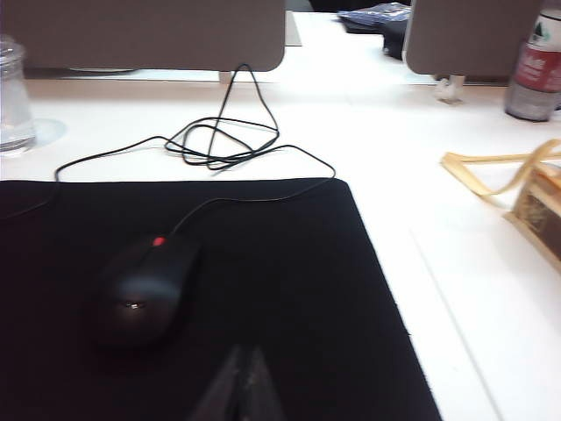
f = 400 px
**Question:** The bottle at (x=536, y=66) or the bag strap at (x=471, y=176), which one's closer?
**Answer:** the bag strap

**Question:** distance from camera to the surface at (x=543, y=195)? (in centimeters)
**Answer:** 33.3cm

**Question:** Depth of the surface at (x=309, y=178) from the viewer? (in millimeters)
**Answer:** 420mm

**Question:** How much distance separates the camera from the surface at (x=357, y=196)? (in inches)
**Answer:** 15.8in

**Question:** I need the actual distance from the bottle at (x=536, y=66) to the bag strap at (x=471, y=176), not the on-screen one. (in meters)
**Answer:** 0.234m

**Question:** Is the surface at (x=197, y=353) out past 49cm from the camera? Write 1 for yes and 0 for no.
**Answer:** 0

